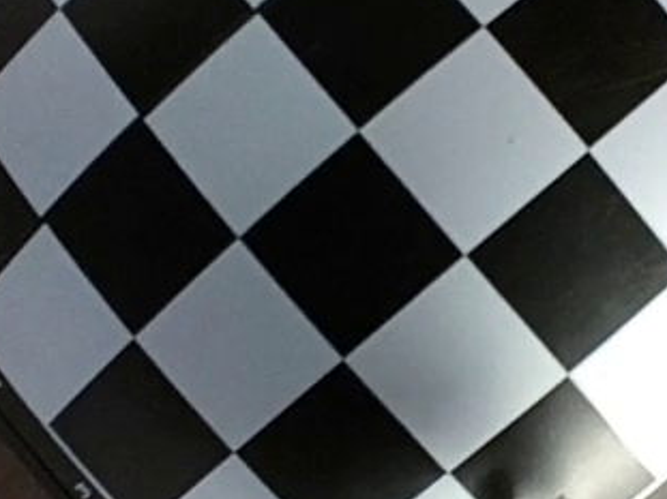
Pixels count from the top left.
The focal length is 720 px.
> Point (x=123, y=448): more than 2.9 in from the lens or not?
Yes
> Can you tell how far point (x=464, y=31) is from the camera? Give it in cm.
Its depth is about 13.4 cm.
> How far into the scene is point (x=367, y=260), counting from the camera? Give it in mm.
It's about 140 mm away.
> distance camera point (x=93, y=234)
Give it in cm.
14.8 cm.
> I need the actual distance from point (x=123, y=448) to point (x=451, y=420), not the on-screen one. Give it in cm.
Around 7.1 cm.
